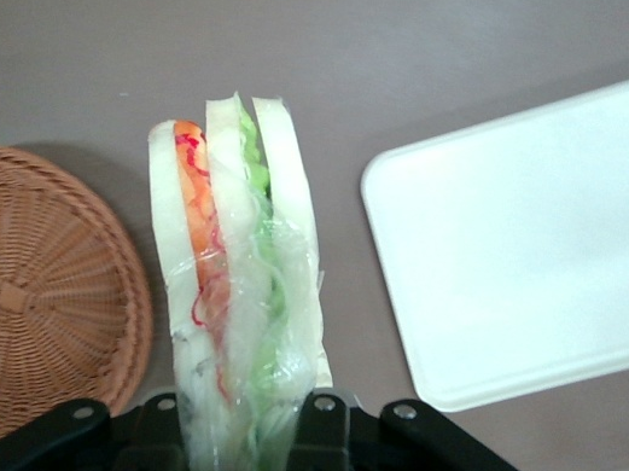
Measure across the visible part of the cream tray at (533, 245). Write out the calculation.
True span ≈ 27.1 cm
Edge pixels: (514, 114), (586, 378)
Apparent span = √((586 − 514)² + (378 − 114)²) = 274 px
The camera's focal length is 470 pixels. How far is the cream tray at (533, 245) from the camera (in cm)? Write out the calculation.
Distance = focal length × true span ÷ apparent span = 470 × 27.1 ÷ 274 = 46.5 cm
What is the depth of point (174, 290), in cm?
12.8
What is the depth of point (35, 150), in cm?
44.4
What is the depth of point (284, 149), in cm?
15.8
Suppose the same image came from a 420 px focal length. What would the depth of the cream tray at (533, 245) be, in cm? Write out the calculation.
Distance = focal length × true span ÷ apparent span = 420 × 27.1 ÷ 274 = 41.5 cm
